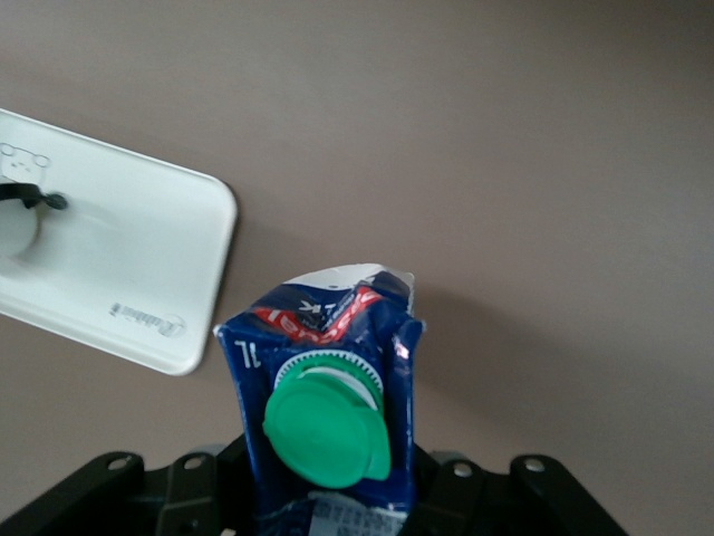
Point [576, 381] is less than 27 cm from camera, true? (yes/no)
No
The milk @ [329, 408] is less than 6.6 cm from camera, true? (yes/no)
No
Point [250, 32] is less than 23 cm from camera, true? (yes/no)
No
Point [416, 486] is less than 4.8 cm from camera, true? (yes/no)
No
